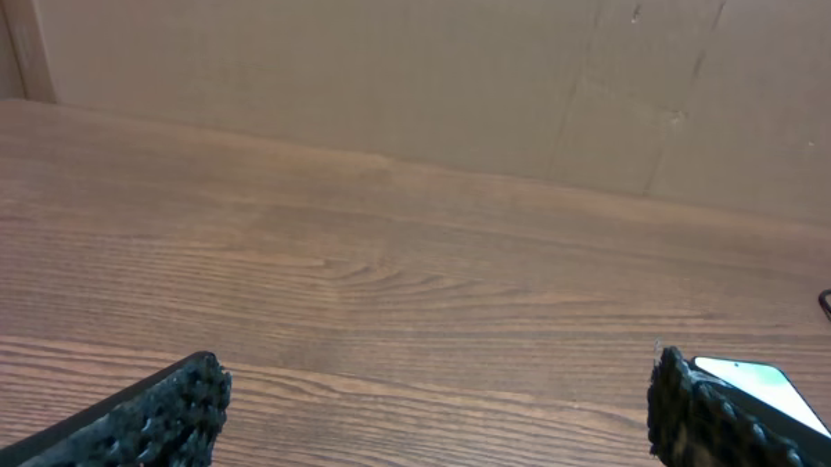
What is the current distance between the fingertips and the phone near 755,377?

14.2 in.

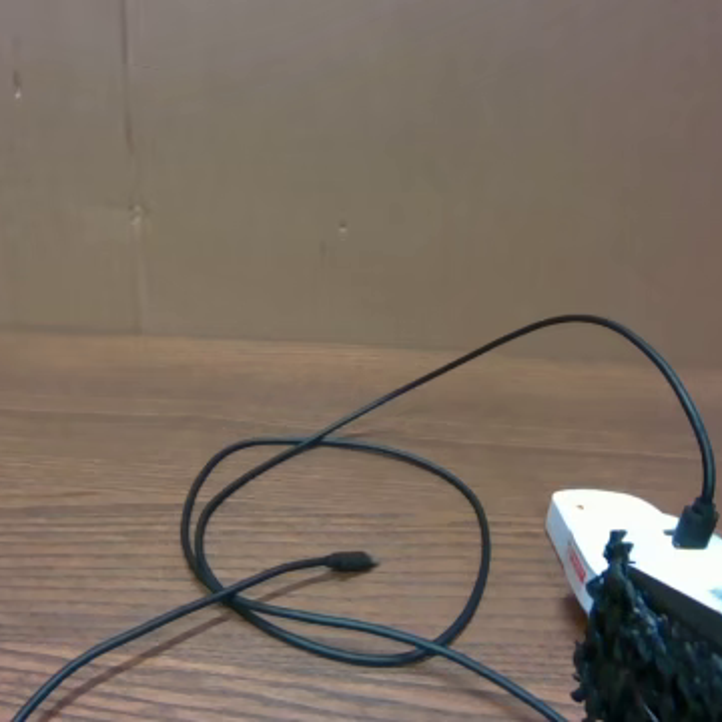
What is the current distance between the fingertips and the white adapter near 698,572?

10.7 in.

